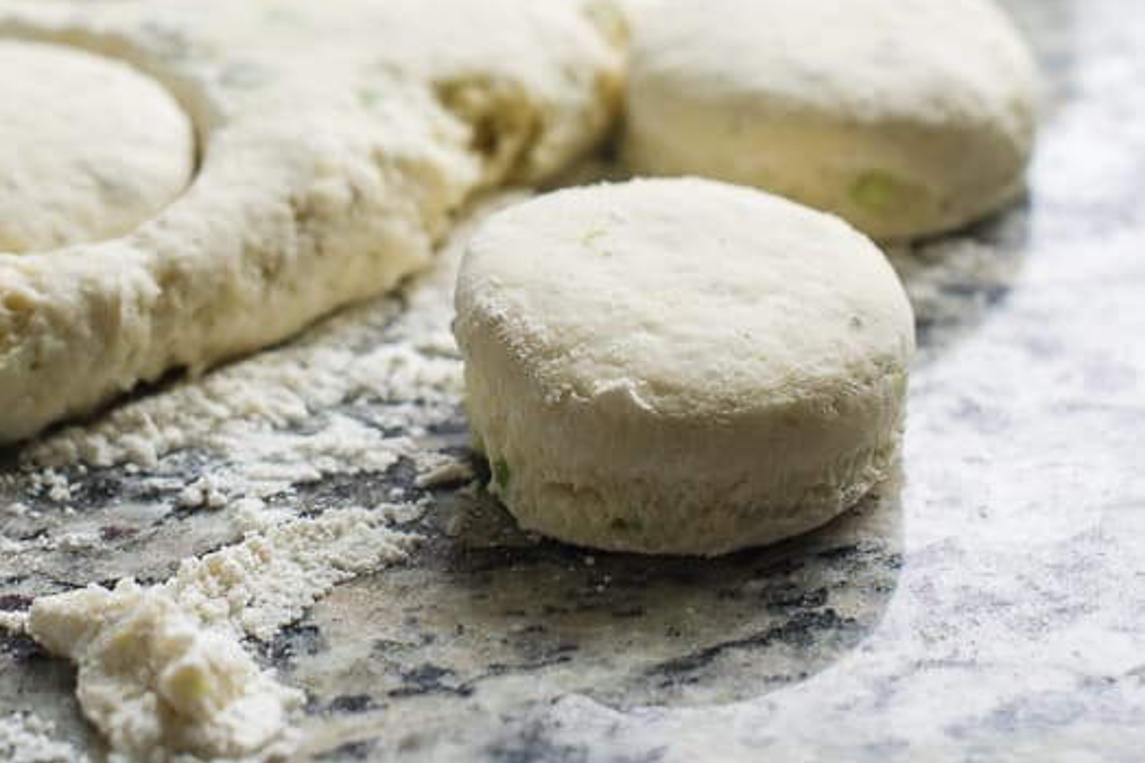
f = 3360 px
Find the distance between the biscuit dough round at <678, 366> and the camera.
a) 47 cm
b) 72 cm
a
The surface at <752, 685> — depth?
a) 14 cm
b) 21 cm
c) 46 cm
d) 31 cm
c
From where this photo was taken, how far away is the surface at <982, 326>?
a) 28 cm
b) 53 cm
b
